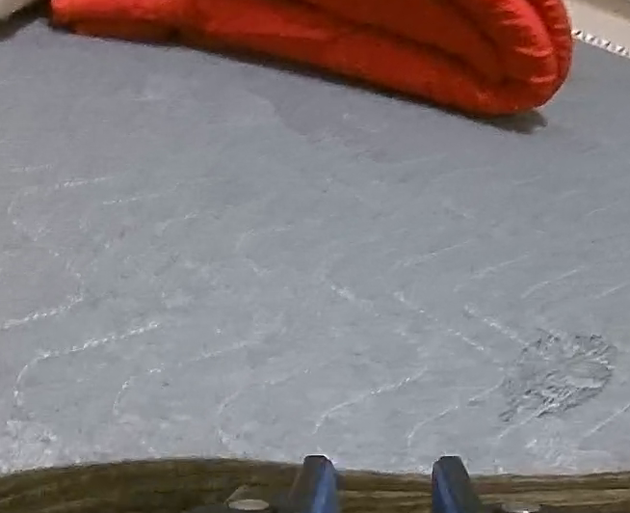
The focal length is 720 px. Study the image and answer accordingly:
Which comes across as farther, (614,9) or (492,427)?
(614,9)

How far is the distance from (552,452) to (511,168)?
15.07 inches

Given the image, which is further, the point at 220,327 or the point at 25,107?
the point at 25,107

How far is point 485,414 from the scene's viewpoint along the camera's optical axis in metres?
0.43

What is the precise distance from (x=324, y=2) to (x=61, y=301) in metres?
0.46

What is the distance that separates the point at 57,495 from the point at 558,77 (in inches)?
28.86

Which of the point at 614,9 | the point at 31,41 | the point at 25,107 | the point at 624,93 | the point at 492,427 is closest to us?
the point at 492,427

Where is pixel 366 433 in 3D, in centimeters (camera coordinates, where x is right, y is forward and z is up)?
(2.8, 39.6, -9.8)

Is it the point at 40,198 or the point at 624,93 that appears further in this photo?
the point at 624,93

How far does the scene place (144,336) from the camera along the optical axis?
41.3 cm

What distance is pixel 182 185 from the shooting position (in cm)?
54.9

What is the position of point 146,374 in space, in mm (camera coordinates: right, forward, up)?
(-93, 389, -64)

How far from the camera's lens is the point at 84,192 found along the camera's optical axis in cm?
51.1

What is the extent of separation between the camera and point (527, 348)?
493 mm

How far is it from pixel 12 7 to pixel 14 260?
0.39 m

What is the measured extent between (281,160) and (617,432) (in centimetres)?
35.2

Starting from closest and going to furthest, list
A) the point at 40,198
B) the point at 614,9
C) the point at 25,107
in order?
the point at 40,198 < the point at 25,107 < the point at 614,9

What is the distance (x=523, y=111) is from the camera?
2.650ft

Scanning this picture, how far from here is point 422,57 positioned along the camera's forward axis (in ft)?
2.54

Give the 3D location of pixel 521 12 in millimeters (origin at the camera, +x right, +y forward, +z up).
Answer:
(215, 719, 263)

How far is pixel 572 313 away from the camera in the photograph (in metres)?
0.54

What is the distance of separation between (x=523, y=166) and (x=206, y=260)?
400 millimetres

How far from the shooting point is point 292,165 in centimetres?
61.5
